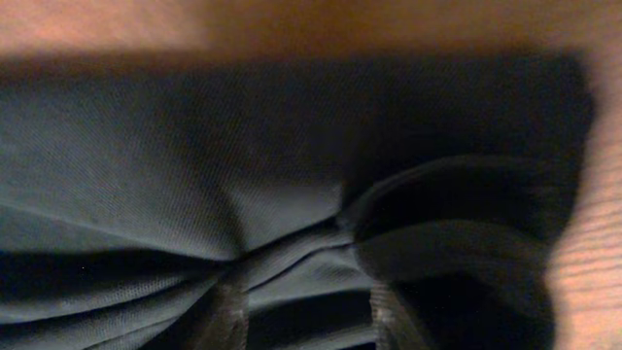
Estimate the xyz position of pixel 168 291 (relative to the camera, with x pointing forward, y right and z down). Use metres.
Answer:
(0.126, -0.056, 0.047)

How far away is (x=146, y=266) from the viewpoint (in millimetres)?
122

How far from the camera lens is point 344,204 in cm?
10.7

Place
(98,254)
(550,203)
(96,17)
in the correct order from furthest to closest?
(98,254), (550,203), (96,17)

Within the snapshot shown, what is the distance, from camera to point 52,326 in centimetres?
13.6

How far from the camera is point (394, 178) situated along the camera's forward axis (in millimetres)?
99

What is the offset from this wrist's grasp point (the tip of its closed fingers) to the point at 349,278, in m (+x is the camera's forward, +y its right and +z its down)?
(0.030, 0.017, 0.007)

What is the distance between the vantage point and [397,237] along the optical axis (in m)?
0.105

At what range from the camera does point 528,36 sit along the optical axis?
0.251 ft

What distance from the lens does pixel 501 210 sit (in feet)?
0.338

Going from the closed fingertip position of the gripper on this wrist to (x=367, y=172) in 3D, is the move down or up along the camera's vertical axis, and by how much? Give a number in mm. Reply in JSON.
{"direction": "up", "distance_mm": 35}

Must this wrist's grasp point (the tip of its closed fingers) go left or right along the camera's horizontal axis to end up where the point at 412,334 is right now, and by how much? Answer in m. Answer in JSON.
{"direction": "right", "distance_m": 0.023}

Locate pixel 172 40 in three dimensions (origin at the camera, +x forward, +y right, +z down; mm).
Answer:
(79, -34, -34)

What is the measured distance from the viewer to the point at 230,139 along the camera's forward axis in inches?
3.66

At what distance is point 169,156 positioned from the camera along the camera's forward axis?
0.314ft

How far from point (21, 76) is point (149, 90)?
0.113 ft

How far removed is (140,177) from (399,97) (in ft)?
0.270

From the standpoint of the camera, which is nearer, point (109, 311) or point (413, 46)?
point (413, 46)

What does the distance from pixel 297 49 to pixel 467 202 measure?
0.235ft

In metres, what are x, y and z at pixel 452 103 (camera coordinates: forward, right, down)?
(0.085, 0.039, -0.019)

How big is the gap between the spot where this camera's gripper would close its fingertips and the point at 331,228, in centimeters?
2.4

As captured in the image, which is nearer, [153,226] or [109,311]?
[153,226]

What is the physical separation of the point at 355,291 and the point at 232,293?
62 mm

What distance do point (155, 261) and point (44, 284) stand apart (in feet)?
0.158

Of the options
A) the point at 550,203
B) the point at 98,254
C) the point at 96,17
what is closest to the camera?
the point at 96,17

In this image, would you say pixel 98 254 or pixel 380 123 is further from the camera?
pixel 98 254

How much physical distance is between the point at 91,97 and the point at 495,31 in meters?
0.107
